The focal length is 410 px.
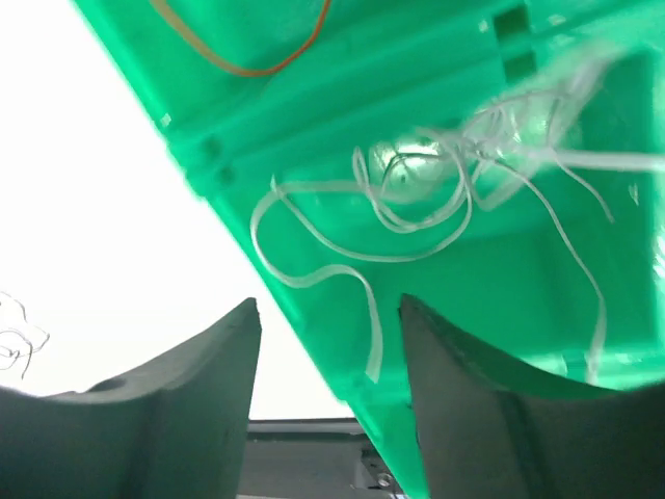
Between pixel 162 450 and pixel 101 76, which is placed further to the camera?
pixel 101 76

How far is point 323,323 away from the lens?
0.22 metres

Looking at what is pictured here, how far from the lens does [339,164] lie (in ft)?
0.69

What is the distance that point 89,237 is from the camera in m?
0.29

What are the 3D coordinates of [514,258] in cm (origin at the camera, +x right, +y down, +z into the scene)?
(8.8, 0.2, 19.6)

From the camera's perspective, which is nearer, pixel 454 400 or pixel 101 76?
pixel 454 400

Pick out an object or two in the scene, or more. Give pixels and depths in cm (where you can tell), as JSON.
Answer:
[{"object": "orange cable", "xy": [250, 73]}, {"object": "green tray", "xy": [342, 125], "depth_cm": 11.9}, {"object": "whitish cable", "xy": [423, 225]}]

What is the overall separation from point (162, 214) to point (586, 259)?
0.785ft

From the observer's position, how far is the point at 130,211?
0.27 m

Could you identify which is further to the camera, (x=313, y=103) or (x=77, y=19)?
(x=77, y=19)

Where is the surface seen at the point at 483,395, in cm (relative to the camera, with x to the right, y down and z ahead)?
(2.6, 2.5, 7.0)

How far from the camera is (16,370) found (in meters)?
0.46

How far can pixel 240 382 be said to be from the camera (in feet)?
0.39

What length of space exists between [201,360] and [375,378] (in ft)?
0.37

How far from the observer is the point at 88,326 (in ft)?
1.21

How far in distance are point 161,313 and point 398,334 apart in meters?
0.22

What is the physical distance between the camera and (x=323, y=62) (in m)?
0.12

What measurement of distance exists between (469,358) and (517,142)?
13.1cm
